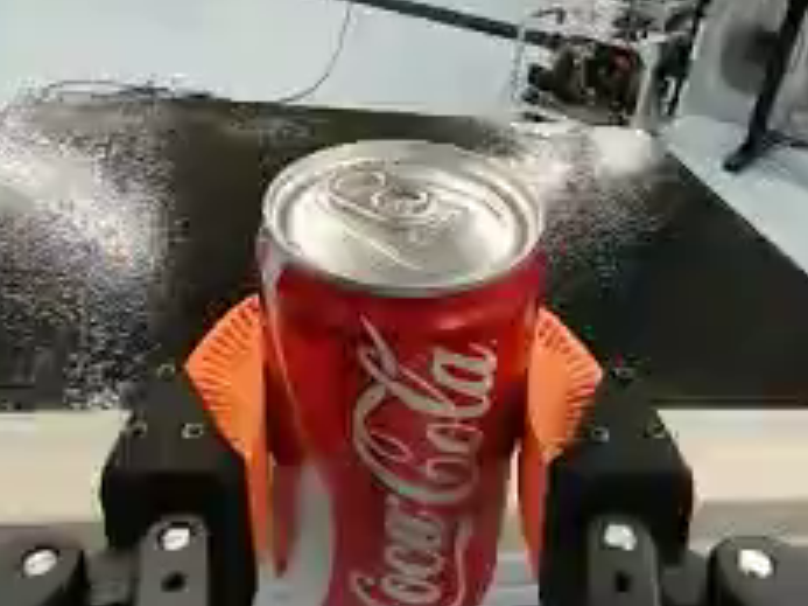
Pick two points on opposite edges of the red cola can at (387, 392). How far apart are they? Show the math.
Physical span ≈ 4.9 cm
Endpoints: (278, 392), (522, 392)
Span in the image = 522 - 278 = 244 px
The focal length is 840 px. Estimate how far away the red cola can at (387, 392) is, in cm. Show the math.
Depth = focal length · physical span / span in the image = 840 · 4.9 / 244 = 16.9 cm
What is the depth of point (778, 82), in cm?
301.4
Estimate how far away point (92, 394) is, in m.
0.332
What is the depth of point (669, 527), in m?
0.136
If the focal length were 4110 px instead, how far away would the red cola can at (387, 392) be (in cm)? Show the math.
Depth = focal length · physical span / span in the image = 4110 · 4.9 / 244 = 82.5 cm
